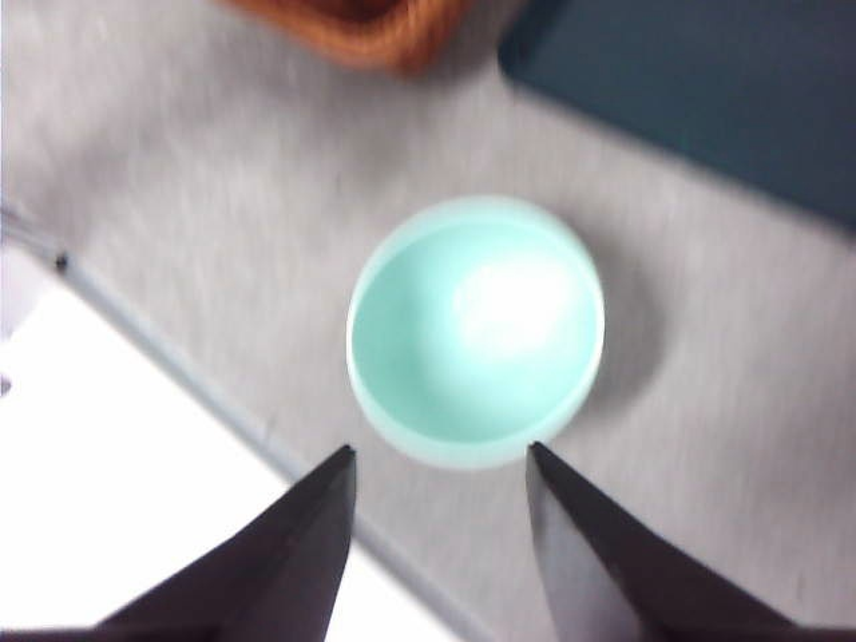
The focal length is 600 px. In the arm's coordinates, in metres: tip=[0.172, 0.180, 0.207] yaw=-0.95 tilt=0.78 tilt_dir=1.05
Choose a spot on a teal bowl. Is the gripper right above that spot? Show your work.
Teal bowl: at (475, 328)
Where the gripper would land: (589, 498)
Error right in the image ≈ -0.054 m
Error up in the image ≈ 0.089 m
Image right, in the arm's axes = (cos(yaw), sin(yaw)) = (cos(-0.95), sin(-0.95)) = (0.582, -0.813)
Image up, in the arm's axes = (-sin(yaw), cos(yaw)) = (0.813, 0.582)
Move = error right × image right + error up × image up = -0.054 × (0.582, -0.813) + 0.089 × (0.813, 0.582) = (0.041, 0.096) m
New position = tip + move = (0.172, 0.180) + (0.041, 0.096) = (0.213, 0.276) m
Length of the move = √(0.041² + 0.096²) = 0.104 m
Lined up (within 0.02 m)? 0.104 ≥ 0.02, so no
